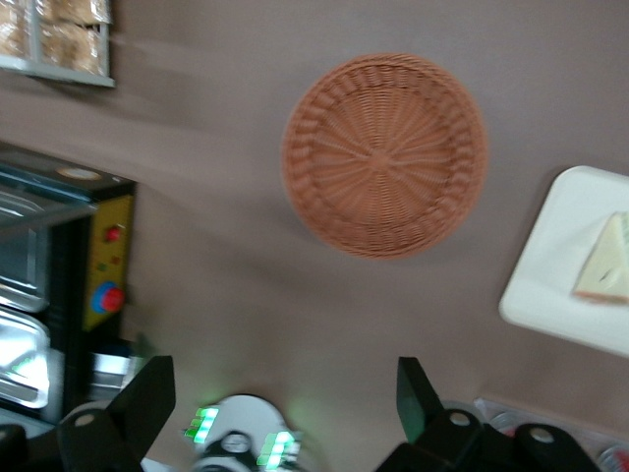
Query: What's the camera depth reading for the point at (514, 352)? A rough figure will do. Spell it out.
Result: sixty-six centimetres
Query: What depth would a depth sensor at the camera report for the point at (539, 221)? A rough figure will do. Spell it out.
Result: fifty-nine centimetres
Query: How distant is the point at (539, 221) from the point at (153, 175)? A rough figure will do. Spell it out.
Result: sixty-five centimetres
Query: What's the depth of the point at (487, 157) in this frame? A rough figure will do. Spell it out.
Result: fifty-eight centimetres
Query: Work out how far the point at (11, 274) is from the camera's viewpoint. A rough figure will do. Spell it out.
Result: sixty-one centimetres
